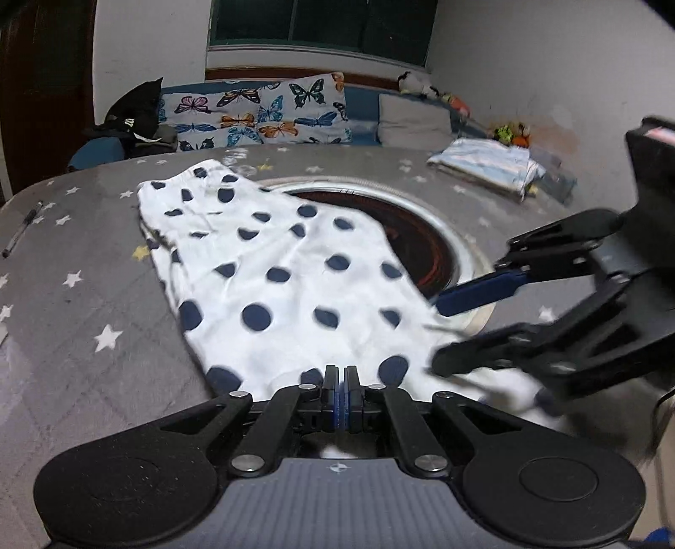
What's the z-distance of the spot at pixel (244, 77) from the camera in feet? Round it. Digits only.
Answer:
6
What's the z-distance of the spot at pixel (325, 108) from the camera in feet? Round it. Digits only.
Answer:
5
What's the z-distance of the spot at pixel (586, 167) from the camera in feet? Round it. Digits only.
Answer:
4
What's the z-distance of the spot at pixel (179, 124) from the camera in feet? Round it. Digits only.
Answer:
5
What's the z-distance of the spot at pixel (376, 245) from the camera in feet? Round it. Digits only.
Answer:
1
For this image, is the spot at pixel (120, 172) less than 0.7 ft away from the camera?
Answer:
no
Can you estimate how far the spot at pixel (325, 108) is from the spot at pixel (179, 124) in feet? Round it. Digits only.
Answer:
3
